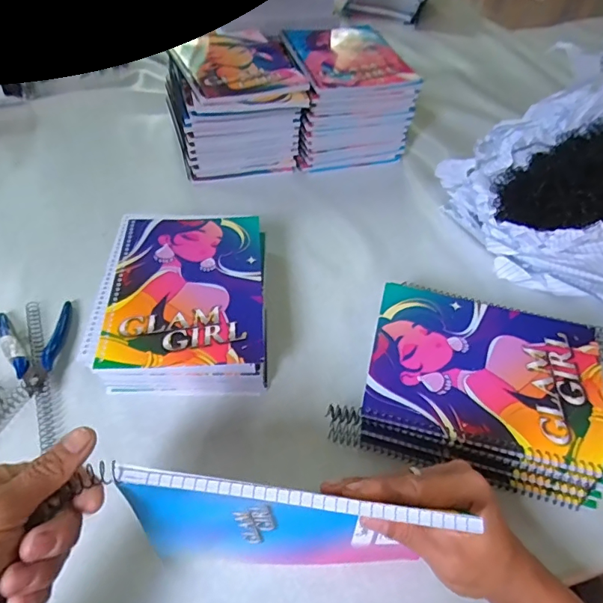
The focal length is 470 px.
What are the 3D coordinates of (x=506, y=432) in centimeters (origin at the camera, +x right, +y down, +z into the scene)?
(16.2, 10.3, 36.7)

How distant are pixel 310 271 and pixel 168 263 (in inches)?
6.43

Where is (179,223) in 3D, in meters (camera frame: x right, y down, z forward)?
(-0.137, -0.088, 0.523)

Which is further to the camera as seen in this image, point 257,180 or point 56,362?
point 257,180

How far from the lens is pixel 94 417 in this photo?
1.387 feet

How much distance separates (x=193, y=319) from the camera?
1.423ft

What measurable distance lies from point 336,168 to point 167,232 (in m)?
0.295

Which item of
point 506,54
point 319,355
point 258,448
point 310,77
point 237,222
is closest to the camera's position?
point 258,448

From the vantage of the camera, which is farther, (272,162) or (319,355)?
(272,162)

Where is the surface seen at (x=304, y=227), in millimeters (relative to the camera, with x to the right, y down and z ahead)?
(4, -95, 595)

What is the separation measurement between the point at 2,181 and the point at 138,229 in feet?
0.897

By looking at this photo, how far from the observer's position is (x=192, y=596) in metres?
0.338

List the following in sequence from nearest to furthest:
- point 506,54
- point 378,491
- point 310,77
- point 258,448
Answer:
point 378,491 < point 258,448 < point 310,77 < point 506,54

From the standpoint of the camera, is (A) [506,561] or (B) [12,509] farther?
(A) [506,561]

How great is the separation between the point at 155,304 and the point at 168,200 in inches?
9.34

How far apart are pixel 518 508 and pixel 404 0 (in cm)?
104.1

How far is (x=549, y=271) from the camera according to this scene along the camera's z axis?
528 millimetres

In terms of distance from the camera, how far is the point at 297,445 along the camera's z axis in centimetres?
41.1

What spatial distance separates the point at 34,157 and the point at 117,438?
0.476 m

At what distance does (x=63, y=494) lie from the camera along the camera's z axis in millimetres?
248

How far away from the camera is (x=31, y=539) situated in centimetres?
21.6

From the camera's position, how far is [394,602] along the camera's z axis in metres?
0.335

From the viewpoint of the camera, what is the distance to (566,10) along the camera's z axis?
54.61 inches
